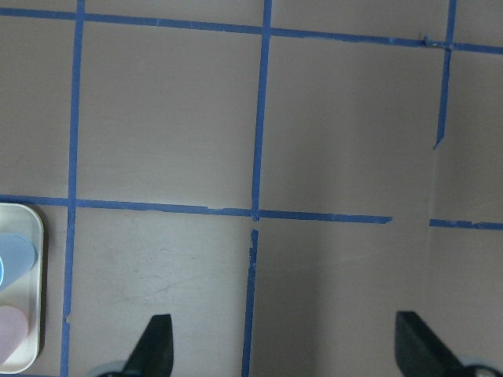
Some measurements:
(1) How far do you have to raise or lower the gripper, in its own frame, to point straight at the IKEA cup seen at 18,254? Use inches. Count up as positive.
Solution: -1.9
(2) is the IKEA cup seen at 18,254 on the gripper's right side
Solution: no
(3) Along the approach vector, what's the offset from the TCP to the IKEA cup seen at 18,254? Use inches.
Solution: 10.2
